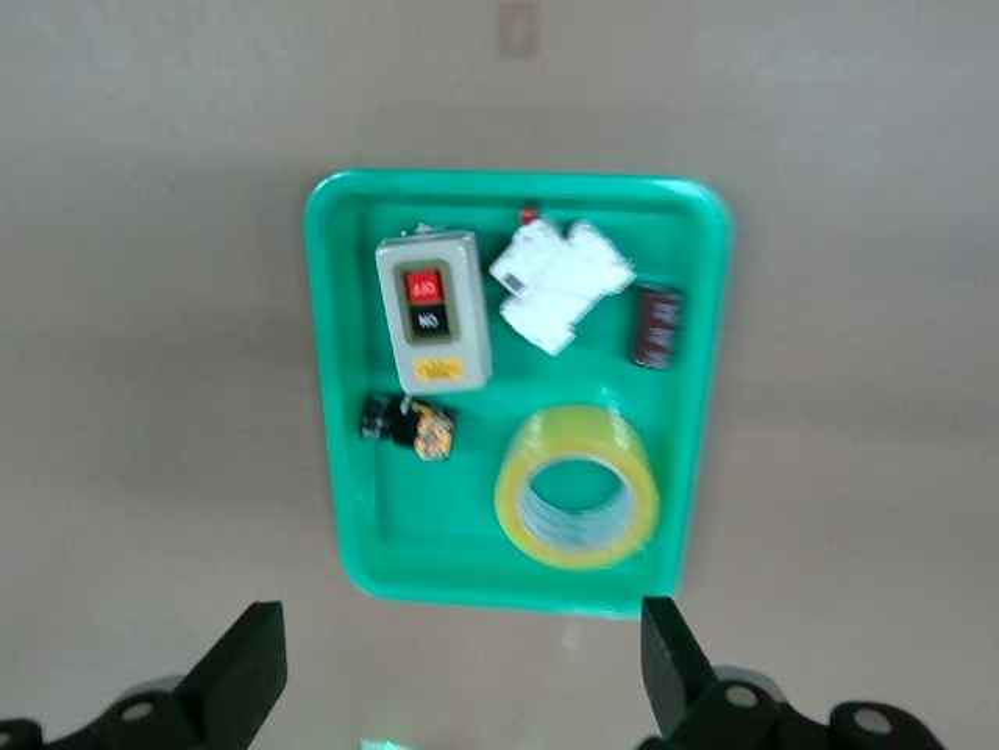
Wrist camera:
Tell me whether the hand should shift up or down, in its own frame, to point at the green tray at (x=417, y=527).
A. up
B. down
B
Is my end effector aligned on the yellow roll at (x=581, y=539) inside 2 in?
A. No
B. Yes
A
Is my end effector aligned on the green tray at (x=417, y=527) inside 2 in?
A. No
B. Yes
A
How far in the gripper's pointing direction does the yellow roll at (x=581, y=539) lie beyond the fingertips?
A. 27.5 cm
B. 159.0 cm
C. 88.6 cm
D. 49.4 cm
A
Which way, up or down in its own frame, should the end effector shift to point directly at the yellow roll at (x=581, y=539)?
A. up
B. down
B
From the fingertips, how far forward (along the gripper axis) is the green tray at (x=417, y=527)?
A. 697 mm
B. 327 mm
B
